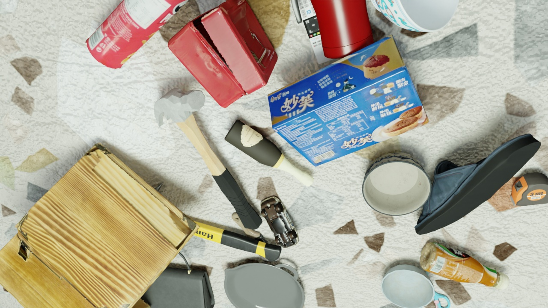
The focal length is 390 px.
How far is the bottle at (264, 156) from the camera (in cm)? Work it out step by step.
Edge pixels: (230, 128), (313, 182)
True span ≈ 18.5 cm
Apparent span = √((313 - 230)² + (182 - 128)²) = 99 px
Distance = focal length × true span / apparent span = 390 × 18.5 / 99 = 72.9 cm
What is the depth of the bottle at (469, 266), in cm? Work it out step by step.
Edge pixels: (421, 252), (508, 283)
True span ≈ 18.4 cm
Apparent span = √((508 - 421)² + (283 - 252)²) = 92 px
Distance = focal length × true span / apparent span = 390 × 18.4 / 92 = 78.0 cm
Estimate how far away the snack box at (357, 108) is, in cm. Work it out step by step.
Edge pixels: (277, 133), (409, 74)
True span ≈ 22.6 cm
Apparent span = √((409 - 277)² + (133 - 74)²) = 145 px
Distance = focal length × true span / apparent span = 390 × 22.6 / 145 = 60.8 cm
